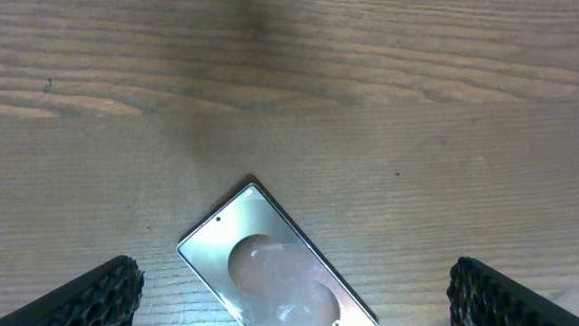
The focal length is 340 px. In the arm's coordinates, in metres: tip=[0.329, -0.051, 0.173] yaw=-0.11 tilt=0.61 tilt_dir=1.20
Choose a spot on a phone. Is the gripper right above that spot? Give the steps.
Phone: pixel (247, 250)
Going straight down, the gripper lands at: (256, 229)
Gap right in the image: about -0.006 m
Gap up in the image: about -0.016 m
Image right, in the arm's axes = (cos(yaw), sin(yaw)) = (cos(-0.11), sin(-0.11)) = (0.994, -0.110)
Image up, in the arm's axes = (-sin(yaw), cos(yaw)) = (0.110, 0.994)
Move = gap right * image right + gap up * image up = -0.006 * (0.994, -0.110) + (-0.016) * (0.110, 0.994) = (-0.008, -0.015) m
New position = tip + move = (0.329, -0.051) + (-0.008, -0.015) = (0.321, -0.066) m
Distance to move = sqrt((-0.008)^2 + (-0.015)^2) = 0.017 m
Lined up (within 0.02 m)? 0.017 < 0.02, so yes
